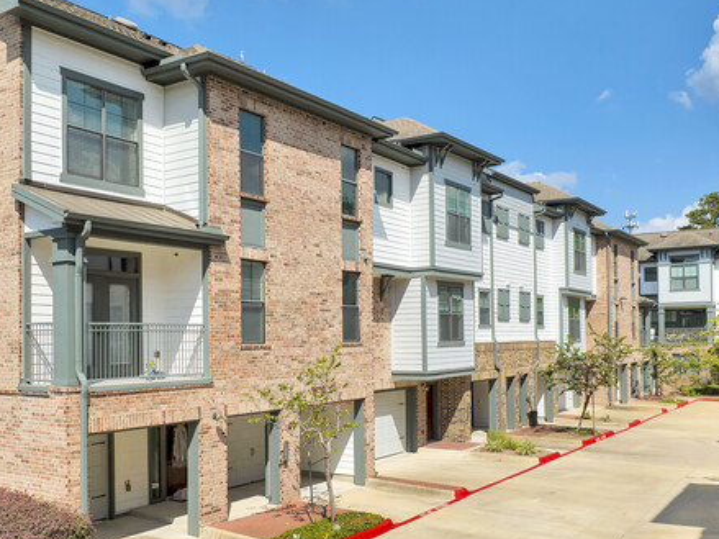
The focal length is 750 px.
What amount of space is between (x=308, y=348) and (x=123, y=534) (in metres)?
6.38

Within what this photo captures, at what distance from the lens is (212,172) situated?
53.9 ft

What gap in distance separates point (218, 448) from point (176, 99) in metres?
7.89

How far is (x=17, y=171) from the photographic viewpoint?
13813mm

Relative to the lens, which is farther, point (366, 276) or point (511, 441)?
point (511, 441)

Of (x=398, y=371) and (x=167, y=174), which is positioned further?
(x=398, y=371)

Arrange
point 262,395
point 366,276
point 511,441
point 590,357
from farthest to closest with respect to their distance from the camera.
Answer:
point 590,357, point 511,441, point 366,276, point 262,395

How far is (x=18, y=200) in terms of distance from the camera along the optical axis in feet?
44.8

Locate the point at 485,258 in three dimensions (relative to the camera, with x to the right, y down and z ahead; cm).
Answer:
(505, -45, 3090)

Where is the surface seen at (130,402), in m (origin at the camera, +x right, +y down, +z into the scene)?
(-4.37, 2.53, 13.96)

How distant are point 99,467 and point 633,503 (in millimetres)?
13175

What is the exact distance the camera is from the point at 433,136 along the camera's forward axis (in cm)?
2468

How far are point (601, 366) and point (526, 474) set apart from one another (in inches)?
367

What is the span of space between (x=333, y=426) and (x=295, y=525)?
596cm

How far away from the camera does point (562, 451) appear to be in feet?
91.6

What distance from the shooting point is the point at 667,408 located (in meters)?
43.6

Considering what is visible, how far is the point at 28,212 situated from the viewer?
13.7 meters

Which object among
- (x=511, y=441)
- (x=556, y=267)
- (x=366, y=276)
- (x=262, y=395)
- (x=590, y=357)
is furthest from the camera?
(x=556, y=267)

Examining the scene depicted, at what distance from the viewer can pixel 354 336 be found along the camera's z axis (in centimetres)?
2124

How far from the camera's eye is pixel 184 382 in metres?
15.2

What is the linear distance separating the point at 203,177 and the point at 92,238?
3.05 metres

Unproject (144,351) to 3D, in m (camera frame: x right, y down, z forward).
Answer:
(-4.69, 1.79, 16.05)

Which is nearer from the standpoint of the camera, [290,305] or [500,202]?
[290,305]
